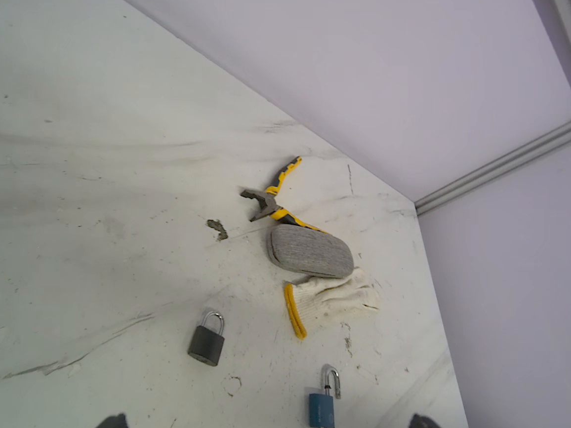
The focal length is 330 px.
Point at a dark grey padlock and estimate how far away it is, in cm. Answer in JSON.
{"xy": [207, 343], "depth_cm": 33.5}
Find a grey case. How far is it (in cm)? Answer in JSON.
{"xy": [305, 251], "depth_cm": 44.9}
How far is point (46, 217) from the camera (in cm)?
29.1
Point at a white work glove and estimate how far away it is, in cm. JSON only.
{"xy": [322, 300], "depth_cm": 47.0}
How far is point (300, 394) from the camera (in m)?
0.406
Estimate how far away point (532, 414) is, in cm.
63.3
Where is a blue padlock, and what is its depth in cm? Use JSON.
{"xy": [318, 401], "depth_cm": 40.2}
